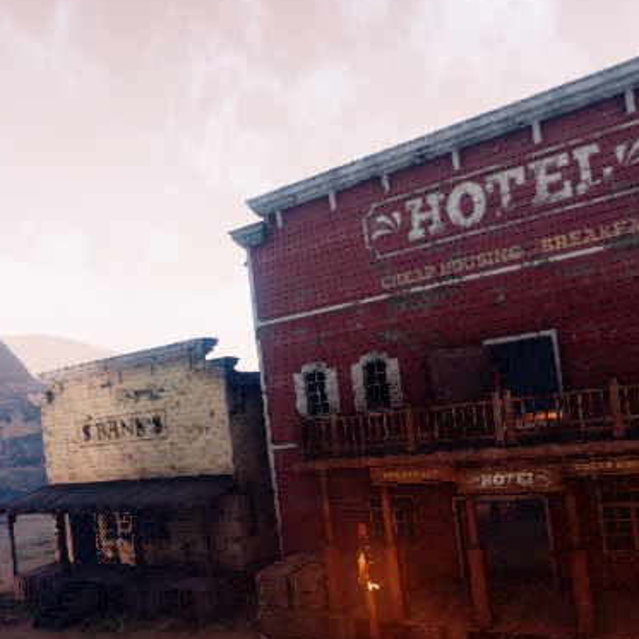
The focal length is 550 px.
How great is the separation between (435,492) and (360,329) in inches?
201

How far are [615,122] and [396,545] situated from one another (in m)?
11.0

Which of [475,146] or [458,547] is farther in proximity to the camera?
[475,146]

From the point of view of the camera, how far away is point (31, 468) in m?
49.0

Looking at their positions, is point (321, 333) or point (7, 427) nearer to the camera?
point (321, 333)

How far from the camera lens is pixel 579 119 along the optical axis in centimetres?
1391

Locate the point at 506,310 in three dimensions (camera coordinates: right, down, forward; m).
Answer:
(4.76, -0.14, 14.19)

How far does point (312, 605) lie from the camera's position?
43.3 feet

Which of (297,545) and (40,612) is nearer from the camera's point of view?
(297,545)

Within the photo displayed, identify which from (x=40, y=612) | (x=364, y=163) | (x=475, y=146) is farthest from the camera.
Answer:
(x=40, y=612)

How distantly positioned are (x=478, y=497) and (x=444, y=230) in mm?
7169

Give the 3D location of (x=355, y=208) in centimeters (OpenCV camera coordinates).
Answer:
(105, -313, 1664)

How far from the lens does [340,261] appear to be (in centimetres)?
1671

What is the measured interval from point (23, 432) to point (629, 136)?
57.0 m

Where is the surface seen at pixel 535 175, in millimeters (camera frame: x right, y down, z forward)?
(5326, -3443, 14243)

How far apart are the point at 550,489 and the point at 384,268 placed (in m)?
7.86

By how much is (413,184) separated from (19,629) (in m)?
18.6

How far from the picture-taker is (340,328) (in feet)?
54.1

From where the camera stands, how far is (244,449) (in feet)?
60.6

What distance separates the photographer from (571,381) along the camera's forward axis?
43.5ft

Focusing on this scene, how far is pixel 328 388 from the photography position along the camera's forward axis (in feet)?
53.9

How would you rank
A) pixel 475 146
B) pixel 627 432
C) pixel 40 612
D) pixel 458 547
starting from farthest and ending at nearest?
pixel 40 612, pixel 475 146, pixel 458 547, pixel 627 432

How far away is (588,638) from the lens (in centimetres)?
992
